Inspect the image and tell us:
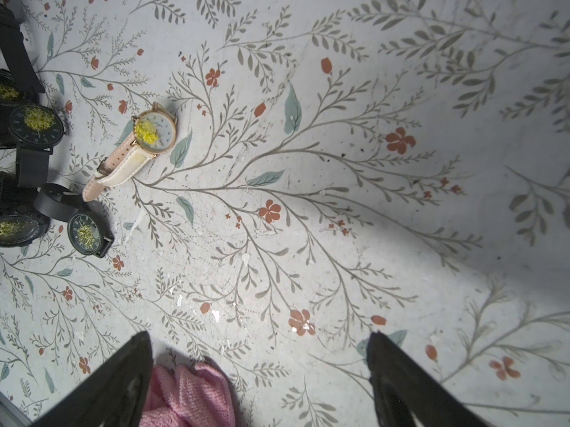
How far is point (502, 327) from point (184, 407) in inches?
8.23

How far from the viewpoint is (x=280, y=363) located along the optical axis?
0.179 metres

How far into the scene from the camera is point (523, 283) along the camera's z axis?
0.138 m

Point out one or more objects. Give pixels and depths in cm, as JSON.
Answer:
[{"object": "cloth", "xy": [187, 395], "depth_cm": 17.9}, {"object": "pink-strapped watch", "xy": [154, 132], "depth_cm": 17.8}]

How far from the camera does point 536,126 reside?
13.2cm

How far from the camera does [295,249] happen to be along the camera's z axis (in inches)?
6.71

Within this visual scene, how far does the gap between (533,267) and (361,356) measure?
0.336ft

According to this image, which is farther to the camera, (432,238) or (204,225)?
(204,225)

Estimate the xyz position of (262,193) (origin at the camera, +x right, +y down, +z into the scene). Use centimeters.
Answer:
(-1.7, -1.4, 17.5)

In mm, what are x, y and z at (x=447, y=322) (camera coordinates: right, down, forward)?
(93, 59, 148)

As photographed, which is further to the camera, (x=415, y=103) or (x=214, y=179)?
(x=214, y=179)

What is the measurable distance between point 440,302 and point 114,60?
31.2 centimetres

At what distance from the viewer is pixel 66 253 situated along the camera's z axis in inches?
9.47

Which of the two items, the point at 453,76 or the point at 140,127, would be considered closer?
the point at 453,76

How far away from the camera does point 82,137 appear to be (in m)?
0.224

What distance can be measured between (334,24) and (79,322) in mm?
347

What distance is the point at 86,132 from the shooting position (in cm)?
22.2

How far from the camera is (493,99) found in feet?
0.446
